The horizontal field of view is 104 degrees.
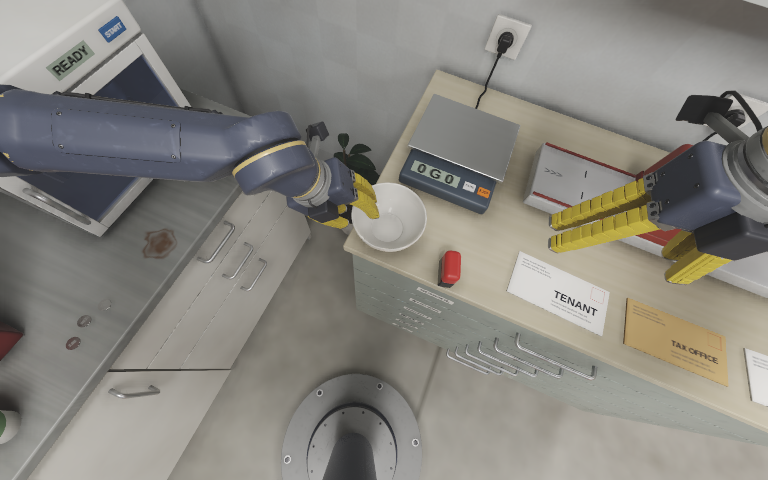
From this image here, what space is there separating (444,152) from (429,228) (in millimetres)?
180

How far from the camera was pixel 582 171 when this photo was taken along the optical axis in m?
0.70

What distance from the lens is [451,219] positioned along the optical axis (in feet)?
2.21

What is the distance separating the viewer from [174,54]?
1028 millimetres

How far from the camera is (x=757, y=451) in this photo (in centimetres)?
129.2

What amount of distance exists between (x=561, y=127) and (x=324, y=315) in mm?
1154

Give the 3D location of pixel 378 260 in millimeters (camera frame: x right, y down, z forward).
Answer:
(-11, 43, 623)

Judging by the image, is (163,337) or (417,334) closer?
(163,337)

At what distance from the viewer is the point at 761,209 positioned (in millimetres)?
209

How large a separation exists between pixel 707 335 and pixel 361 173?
98.0 cm

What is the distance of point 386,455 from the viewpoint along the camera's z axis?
1074 mm

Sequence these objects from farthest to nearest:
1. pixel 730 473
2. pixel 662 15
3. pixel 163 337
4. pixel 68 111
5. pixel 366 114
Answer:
pixel 730 473 > pixel 366 114 > pixel 163 337 > pixel 662 15 > pixel 68 111

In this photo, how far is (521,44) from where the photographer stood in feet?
2.40

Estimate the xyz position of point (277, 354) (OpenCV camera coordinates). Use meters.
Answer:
(-0.465, 0.500, 1.307)

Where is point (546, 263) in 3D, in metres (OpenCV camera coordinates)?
(0.349, 0.050, 0.642)

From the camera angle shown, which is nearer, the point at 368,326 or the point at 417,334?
the point at 417,334

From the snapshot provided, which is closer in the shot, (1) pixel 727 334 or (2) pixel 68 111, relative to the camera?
(2) pixel 68 111

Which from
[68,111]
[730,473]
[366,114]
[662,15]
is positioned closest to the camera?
[68,111]

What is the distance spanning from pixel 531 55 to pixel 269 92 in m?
1.01

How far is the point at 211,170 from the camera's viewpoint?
31.4cm

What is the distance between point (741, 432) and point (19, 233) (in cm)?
164.4

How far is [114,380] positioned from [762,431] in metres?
1.34

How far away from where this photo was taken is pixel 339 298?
1.42 metres
